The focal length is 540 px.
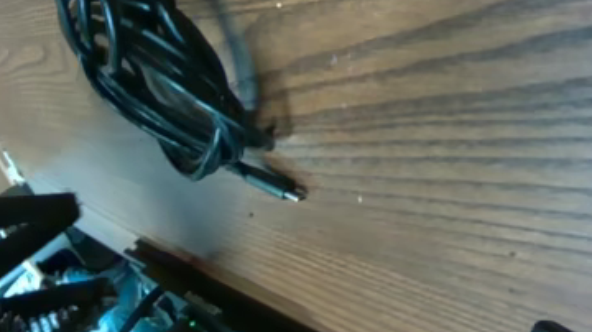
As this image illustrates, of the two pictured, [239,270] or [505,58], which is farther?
[239,270]

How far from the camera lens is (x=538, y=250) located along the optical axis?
0.546 ft

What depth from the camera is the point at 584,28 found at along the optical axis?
119 millimetres

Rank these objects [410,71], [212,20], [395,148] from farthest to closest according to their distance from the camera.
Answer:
1. [212,20]
2. [395,148]
3. [410,71]

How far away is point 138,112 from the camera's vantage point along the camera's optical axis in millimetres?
215

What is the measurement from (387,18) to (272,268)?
0.201 metres

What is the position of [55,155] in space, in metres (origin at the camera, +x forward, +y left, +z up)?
(0.550, 0.255, 0.011)

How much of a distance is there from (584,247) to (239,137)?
0.394 ft

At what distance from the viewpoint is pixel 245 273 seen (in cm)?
35.4

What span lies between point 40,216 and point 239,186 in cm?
10.4

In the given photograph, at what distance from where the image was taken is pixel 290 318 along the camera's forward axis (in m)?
0.347

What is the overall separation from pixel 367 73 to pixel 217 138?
69 mm

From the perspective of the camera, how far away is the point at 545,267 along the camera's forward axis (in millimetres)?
169

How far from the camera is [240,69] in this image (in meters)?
0.219

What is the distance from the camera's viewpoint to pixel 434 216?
190 mm

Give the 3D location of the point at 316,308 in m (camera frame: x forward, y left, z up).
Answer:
(0.307, -0.011, -0.081)

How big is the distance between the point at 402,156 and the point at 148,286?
33.2 centimetres

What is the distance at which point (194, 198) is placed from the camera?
0.341m

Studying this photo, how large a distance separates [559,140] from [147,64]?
0.453 ft

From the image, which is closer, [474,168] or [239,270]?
[474,168]

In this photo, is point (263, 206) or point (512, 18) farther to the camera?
point (263, 206)

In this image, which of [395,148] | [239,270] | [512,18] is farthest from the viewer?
[239,270]

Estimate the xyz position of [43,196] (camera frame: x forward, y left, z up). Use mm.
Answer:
(220, 107, -13)
